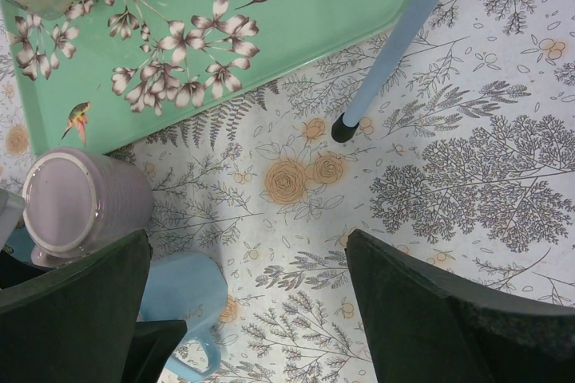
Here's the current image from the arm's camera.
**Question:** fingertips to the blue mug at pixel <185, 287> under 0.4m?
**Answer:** yes

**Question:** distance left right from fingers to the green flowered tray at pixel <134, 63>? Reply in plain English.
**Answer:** Probably 0.128m left.

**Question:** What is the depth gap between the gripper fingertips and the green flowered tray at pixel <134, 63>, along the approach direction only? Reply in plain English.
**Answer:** Roughly 0.278m.

